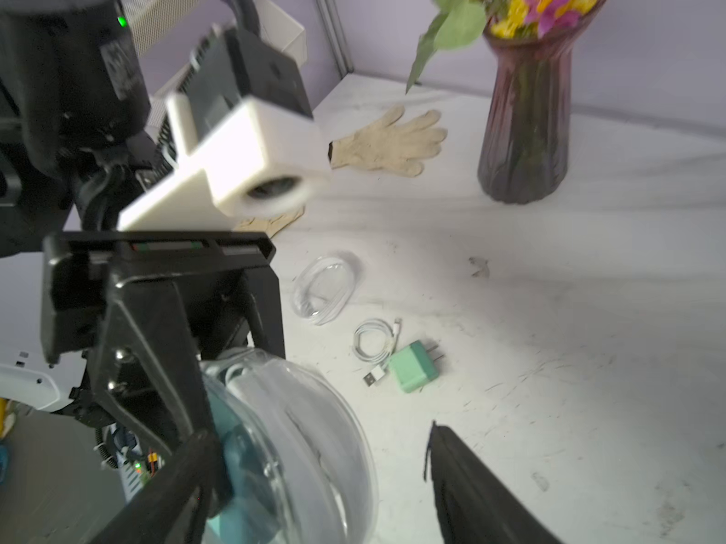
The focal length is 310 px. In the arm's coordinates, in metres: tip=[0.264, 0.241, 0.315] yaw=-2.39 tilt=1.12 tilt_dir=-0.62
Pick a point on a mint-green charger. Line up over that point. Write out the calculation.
Mint-green charger: at (411, 368)
Where the gripper would land: (320, 446)
Offset right in the picture ≈ 0.006 m
Offset up in the picture ≈ 0.107 m
Picture right, in the arm's axes = (cos(yaw), sin(yaw)) = (cos(-2.39), sin(-2.39)) = (-0.731, -0.683)
Picture up, in the arm's axes = (-sin(yaw), cos(yaw)) = (0.683, -0.731)
Move = offset right × picture right + offset up × picture up = 0.006 × (-0.731, -0.683) + 0.107 × (0.683, -0.731) = (0.069, -0.082) m
Goal = tip + move = (0.264, 0.241) + (0.069, -0.082) = (0.333, 0.159) m
Length of the move = √(0.069² + (-0.082)²) = 0.107 m
Lined up before the move (within 0.02 m)? 0.107 ≥ 0.02, so no
